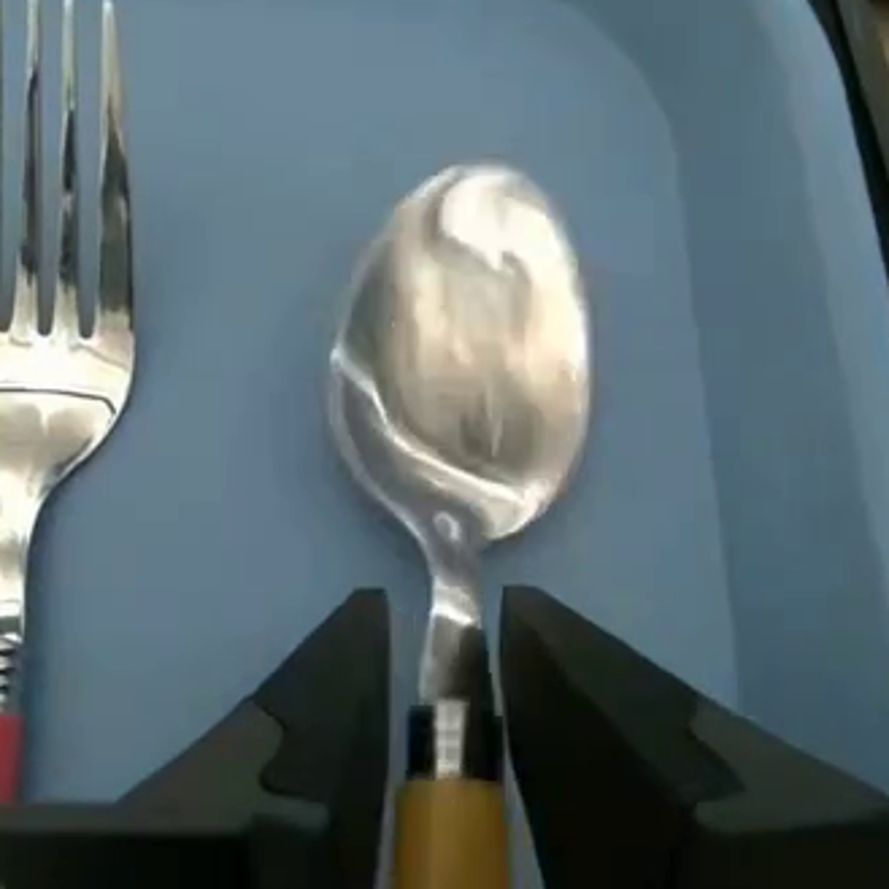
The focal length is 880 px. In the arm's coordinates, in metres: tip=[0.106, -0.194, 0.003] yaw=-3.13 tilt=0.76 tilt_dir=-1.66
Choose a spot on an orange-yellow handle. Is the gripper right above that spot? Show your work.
Orange-yellow handle: pixel (452, 860)
Spot straight below the gripper: (436, 618)
Gap right in the image ≈ 0.000 m
Gap up in the image ≈ -0.028 m
Image right, in the arm's axes = (cos(yaw), sin(yaw)) = (cos(-3.13), sin(-3.13)) = (-1.000, -0.012)
Image up, in the arm's axes = (-sin(yaw), cos(yaw)) = (0.012, -1.000)
Move = gap right × image right + gap up × image up = 0.000 × (-1.000, -0.012) + (-0.028) × (0.012, -1.000) = (0.000, 0.028) m
Target = tip + move = (0.106, -0.194) + (0.000, 0.028) = (0.106, -0.166) m
Length of the move = √(0.000² + 0.028²) = 0.028 m
Lined up (within 0.02 m)? 0.028 ≥ 0.02, so no
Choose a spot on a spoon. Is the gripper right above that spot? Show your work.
Spoon: pixel (466, 360)
Spot straight below the gripper: (436, 618)
Gap right in the image ≈ 0.003 m
Gap up in the image ≈ 0.031 m
Image right, in the arm's axes = (cos(yaw), sin(yaw)) = (cos(-3.13), sin(-3.13)) = (-1.000, -0.012)
Image up, in the arm's axes = (-sin(yaw), cos(yaw)) = (0.012, -1.000)
Move = gap right × image right + gap up × image up = 0.003 × (-1.000, -0.012) + 0.031 × (0.012, -1.000) = (-0.003, -0.031) m
Target = tip + move = (0.106, -0.194) + (-0.003, -0.031) = (0.103, -0.225) m
Length of the move = √((-0.003)² + (-0.031)²) = 0.031 m
Lined up (within 0.02 m)? 0.031 ≥ 0.02, so no
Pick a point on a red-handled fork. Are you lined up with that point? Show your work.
Red-handled fork: pixel (28, 387)
Spot straight below the gripper: (436, 618)
Gap right in the image ≈ -0.055 m
Gap up in the image ≈ 0.031 m
Image right, in the arm's axes = (cos(yaw), sin(yaw)) = (cos(-3.13), sin(-3.13)) = (-1.000, -0.012)
Image up, in the arm's axes = (-sin(yaw), cos(yaw)) = (0.012, -1.000)
Move = gap right × image right + gap up × image up = -0.055 × (-1.000, -0.012) + 0.031 × (0.012, -1.000) = (0.055, -0.030) m
Target = tip + move = (0.106, -0.194) + (0.055, -0.030) = (0.161, -0.224) m
Length of the move = √(0.055² + (-0.030)²) = 0.063 m
Lined up (within 0.02 m)? 0.063 ≥ 0.02, so no
